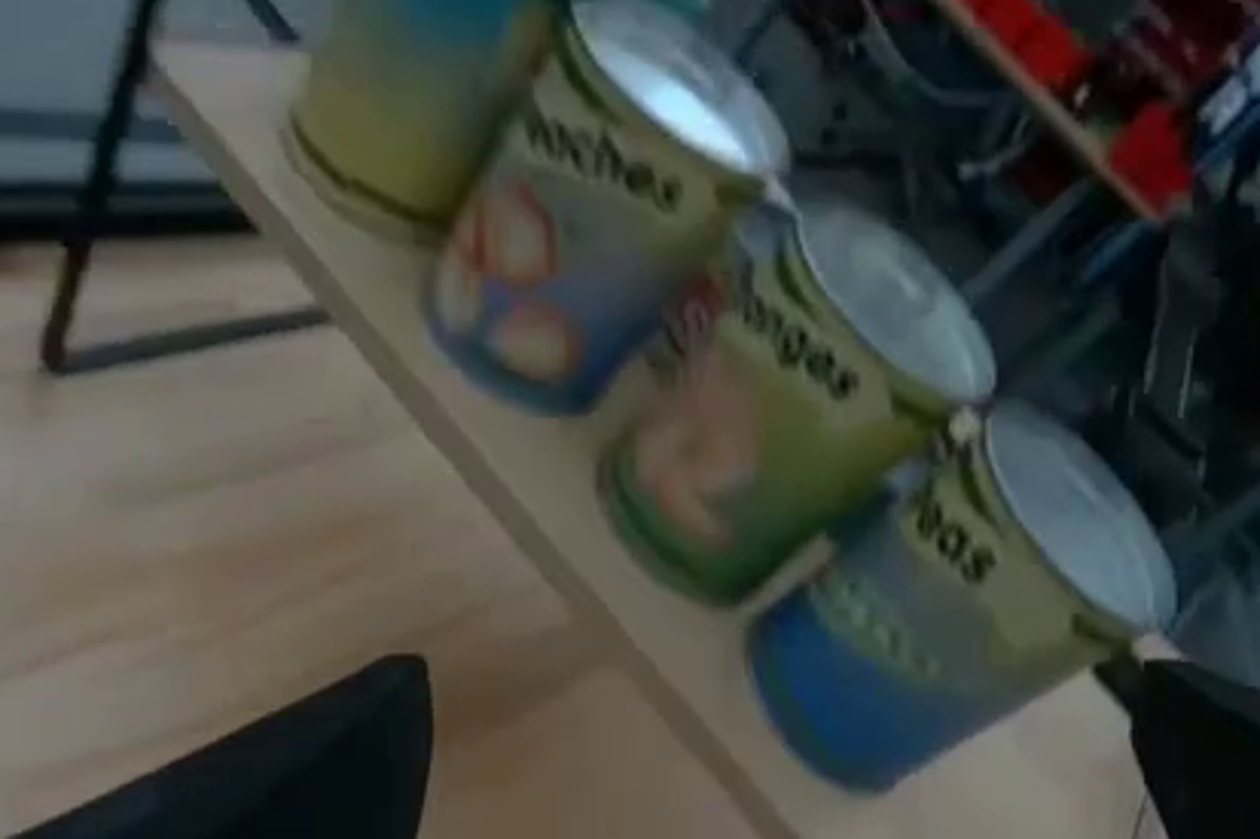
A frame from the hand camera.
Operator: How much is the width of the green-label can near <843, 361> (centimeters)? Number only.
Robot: 5.9
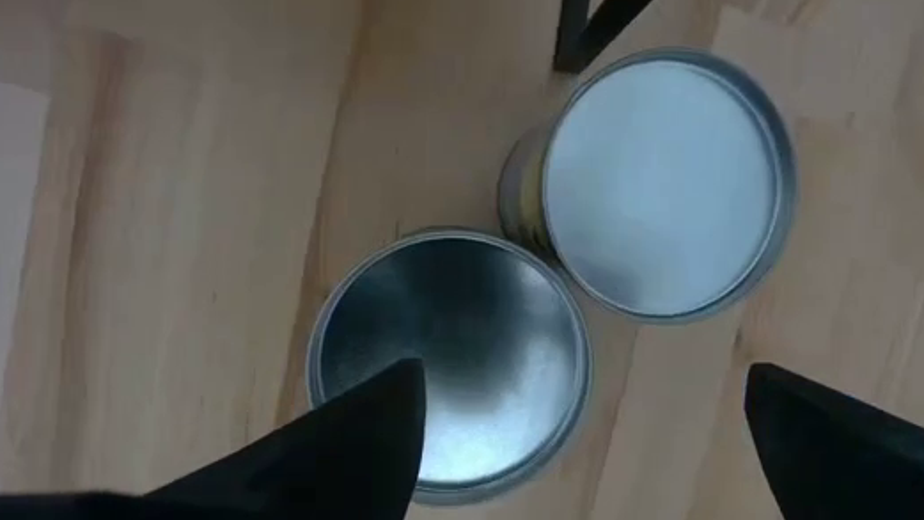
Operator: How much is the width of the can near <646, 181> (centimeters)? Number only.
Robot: 6.9
